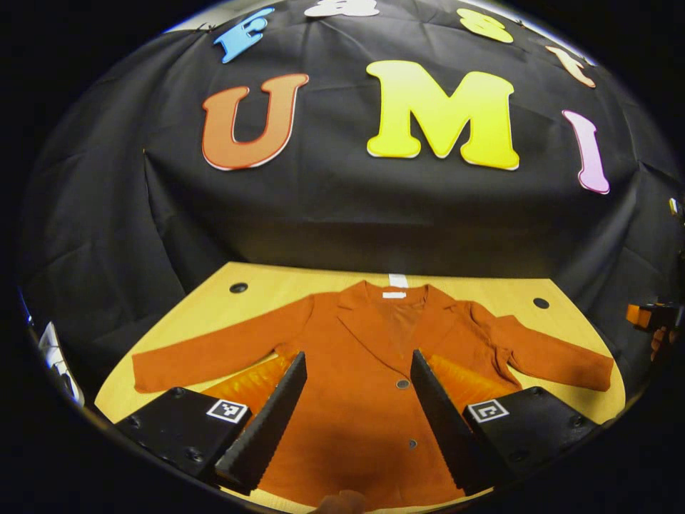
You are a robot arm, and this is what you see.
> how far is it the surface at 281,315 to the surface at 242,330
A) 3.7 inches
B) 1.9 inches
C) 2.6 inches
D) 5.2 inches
A
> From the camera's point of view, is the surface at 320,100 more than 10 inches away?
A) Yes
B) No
A
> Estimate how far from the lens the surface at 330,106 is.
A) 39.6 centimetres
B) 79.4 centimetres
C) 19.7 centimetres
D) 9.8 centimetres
A
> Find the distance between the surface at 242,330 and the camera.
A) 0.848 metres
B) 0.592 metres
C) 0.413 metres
C
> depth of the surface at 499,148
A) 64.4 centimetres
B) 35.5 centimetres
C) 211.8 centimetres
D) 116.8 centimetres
B
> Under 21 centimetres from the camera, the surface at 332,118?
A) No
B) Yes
A
